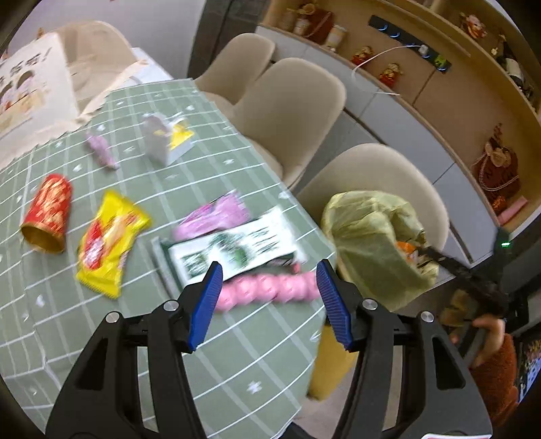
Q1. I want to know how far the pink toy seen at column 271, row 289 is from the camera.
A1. Roughly 21.4 cm

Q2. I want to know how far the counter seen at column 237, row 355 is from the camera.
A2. Roughly 18.2 cm

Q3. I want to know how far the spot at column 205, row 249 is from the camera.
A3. Roughly 20.5 cm

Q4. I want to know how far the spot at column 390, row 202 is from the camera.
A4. Roughly 36.2 cm

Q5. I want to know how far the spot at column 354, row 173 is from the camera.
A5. Roughly 39.7 cm

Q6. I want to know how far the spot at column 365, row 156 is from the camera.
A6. Roughly 38.6 cm

